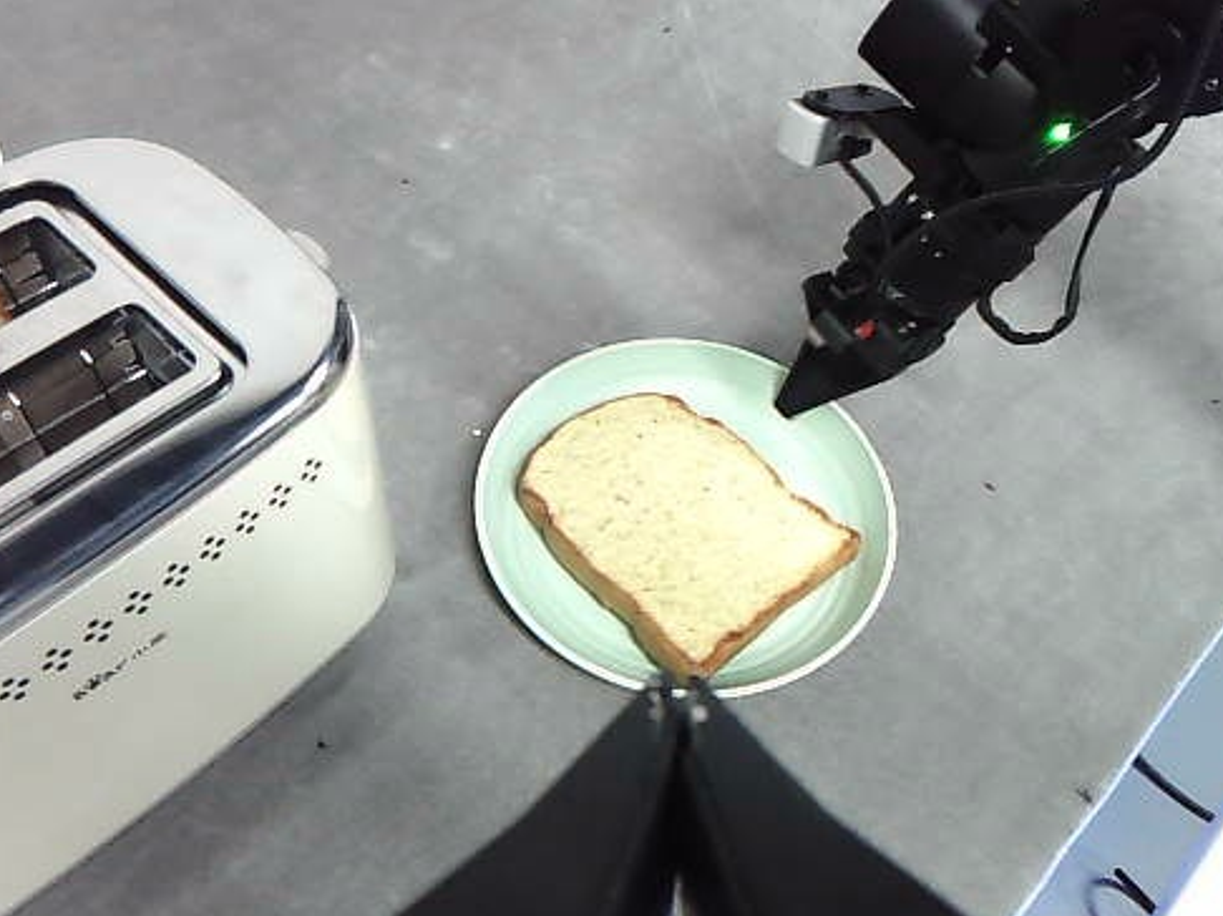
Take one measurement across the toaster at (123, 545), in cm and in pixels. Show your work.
True span ~ 24.9 cm
Edge pixels: (123, 142), (123, 826)
Apparent span = 826 - 142 = 684 px
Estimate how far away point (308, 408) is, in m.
0.36
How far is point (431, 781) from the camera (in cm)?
47.4
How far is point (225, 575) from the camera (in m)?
0.38
